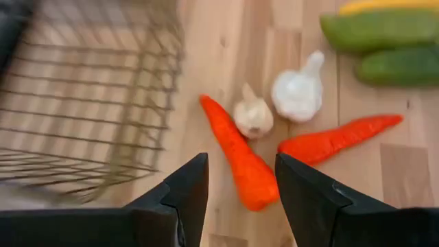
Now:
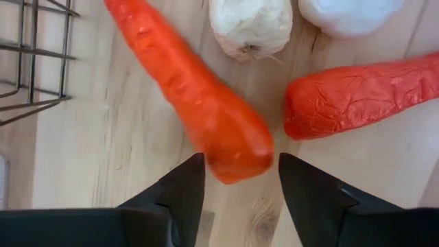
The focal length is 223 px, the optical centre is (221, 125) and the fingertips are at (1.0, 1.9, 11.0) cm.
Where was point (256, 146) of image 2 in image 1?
[269, 185]
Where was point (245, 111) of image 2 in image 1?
[262, 163]
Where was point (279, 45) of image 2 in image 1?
[268, 127]
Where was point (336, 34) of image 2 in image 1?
[295, 121]
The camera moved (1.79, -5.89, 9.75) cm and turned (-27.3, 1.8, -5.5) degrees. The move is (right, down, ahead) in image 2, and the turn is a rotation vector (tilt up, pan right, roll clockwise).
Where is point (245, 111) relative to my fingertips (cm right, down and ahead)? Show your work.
Match in image 1: (262, 163)
Lens distortion: small
Without the rotation = (262, 163) rotated by (27.3, -1.8, 5.5) degrees = (257, 58)
Shift in y = 58 − 111 = -53 px
Pixels from centre = 58 − 125 = -67 px
Depth = (focal length × move down − pixels from centre × move ahead) / shift = (223 × (-5.89) − (-67) × 9.75) / (-53) = (-1313.47 − (-653.25)) / (-53) = -660.22 / (-53) = 12.5 cm
Right of the camera = (x − centre x) × depth / focal length = (245 − 221) × 12.5 / 223 = 1.3 cm
Down from the camera = (y − centre y) × depth / focal length = (111 − 125) × 12.5 / 223 = -0.8 cm
From the fingertips = (right, down, depth) − fingertips = (1.3, -0.8, 12.5) − (1.0, 1.9, 11.0) = (0.3, -2.7, 1.5) cm
Between the fingers? no
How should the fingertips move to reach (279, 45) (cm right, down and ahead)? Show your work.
Match in image 1: (268, 127)
Lens distortion: small
Without the rotation = (268, 127) rotated by (27.3, -1.8, 5.5) degrees = (271, 18)
Shift in y = 18 − 45 = -27 px
Pixels from centre = 18 − 125 = -107 px
Depth = (focal length × move down − pixels from centre × move ahead) / shift = (223 × (-5.89) − (-107) × 9.75) / (-27) = (-1313.47 − (-1043.25)) / (-27) = -270.22 / (-27) = 10.0 cm
Right of the camera = (x − centre x) × depth / focal length = (279 − 221) × 10.0 / 223 = 2.6 cm
Down from the camera = (y − centre y) × depth / focal length = (45 − 125) × 10.0 / 223 = -3.6 cm
From the fingertips = (right, down, depth) − fingertips = (2.6, -3.6, 10.0) − (1.0, 1.9, 11.0) = (1.6, -5.5, -1.0) cm
Between the fingers? no
